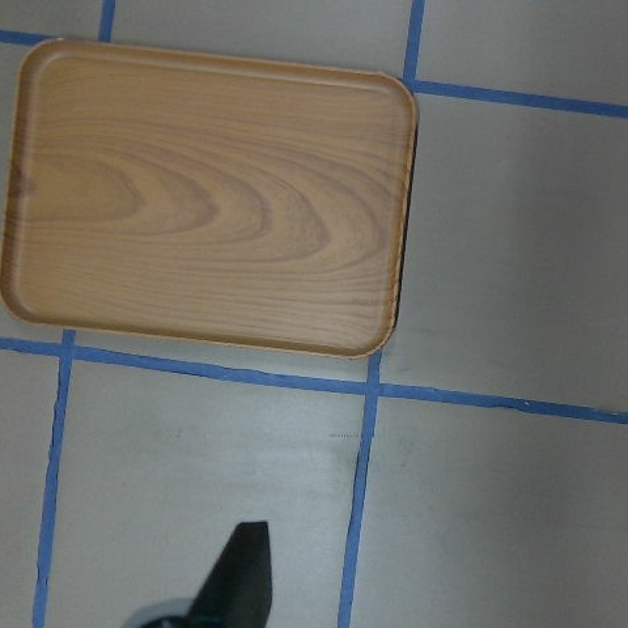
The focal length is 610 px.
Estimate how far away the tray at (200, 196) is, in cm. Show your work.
Real span ≈ 31.3 cm
Opposite edges: (10, 176), (405, 219)
Span in pixels = √((405 − 10)² + (219 − 176)²) = 397 px
Depth = focal length × real span / span in pixels = 610 × 31.3 / 397 = 48.1 cm
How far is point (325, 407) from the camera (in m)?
0.481
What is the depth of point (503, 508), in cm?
48.4
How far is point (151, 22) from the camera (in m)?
0.475
